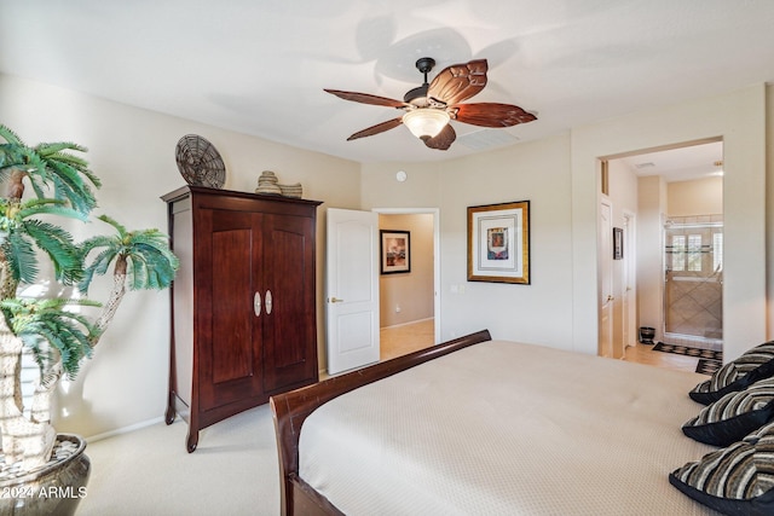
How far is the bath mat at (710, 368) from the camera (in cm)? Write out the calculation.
Opposite edges: (697, 363), (721, 367)
Real size ≈ 29.6 cm
Size in pixels = √((721 − 697)² + (367 − 363)²) = 24 px
Focal length ≈ 350 px
Depth = focal length × real size / size in pixels = 350 × 29.6 / 24 = 431.7 cm
